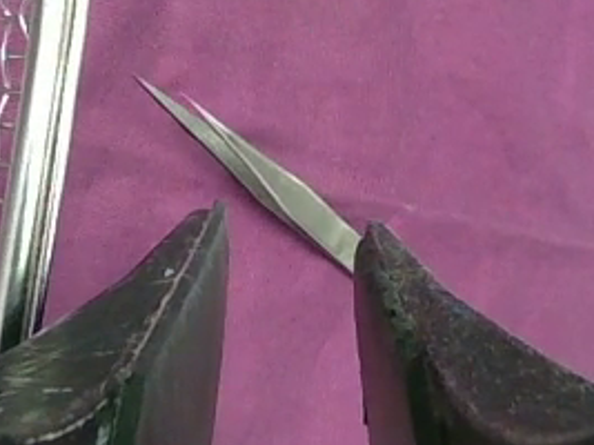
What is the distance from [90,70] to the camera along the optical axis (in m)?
0.185

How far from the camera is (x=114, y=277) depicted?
201mm

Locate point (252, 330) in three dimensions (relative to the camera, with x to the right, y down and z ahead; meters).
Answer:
(-0.012, 0.028, 0.237)

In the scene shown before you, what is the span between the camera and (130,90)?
0.643 ft

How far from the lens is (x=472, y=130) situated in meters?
0.306

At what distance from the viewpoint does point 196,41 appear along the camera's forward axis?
0.210 meters

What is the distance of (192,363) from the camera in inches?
4.40

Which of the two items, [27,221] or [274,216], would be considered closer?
[27,221]

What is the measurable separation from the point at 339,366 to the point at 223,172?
0.252 ft

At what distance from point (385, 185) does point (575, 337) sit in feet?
0.526

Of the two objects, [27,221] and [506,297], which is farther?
[506,297]

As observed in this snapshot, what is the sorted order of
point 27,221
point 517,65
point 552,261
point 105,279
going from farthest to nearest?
1. point 552,261
2. point 517,65
3. point 105,279
4. point 27,221

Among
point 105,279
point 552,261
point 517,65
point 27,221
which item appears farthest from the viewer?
point 552,261

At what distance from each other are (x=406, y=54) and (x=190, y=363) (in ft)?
0.604

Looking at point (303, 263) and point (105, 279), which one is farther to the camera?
point (303, 263)

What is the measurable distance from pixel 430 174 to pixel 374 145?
3.2 centimetres

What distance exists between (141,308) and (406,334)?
0.030 m

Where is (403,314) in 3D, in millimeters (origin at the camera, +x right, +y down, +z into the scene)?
(12, 10, 101)

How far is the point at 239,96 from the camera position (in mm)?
223

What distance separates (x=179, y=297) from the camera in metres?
0.107

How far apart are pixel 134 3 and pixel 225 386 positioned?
10.1cm

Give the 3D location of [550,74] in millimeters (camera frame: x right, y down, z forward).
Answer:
(102, -59, 345)

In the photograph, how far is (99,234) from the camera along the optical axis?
195mm
